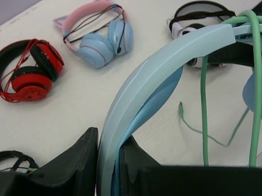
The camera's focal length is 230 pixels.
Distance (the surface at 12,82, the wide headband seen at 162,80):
18.2 inches
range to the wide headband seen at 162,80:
4.3 inches
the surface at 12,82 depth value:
19.0 inches
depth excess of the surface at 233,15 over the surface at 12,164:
3.8 inches
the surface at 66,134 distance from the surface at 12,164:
5.2 inches
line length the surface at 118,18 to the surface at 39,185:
24.9 inches
